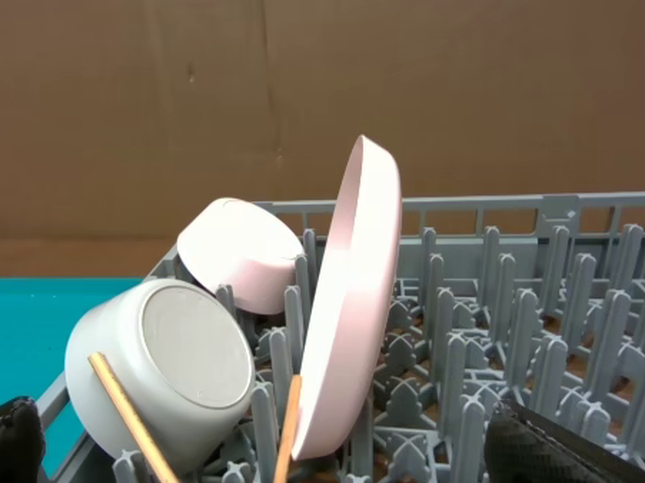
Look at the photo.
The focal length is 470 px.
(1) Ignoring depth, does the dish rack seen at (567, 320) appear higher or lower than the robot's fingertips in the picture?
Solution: higher
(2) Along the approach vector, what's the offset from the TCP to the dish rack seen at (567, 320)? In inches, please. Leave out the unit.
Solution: 9.6
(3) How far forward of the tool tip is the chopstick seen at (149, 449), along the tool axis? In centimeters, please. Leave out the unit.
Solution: 8.5
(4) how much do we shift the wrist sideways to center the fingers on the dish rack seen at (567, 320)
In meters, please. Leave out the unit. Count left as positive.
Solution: -0.244
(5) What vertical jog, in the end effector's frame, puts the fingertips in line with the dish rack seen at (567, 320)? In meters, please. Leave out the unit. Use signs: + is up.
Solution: -0.131
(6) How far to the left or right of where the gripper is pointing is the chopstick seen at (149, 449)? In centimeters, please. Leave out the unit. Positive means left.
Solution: 5.2
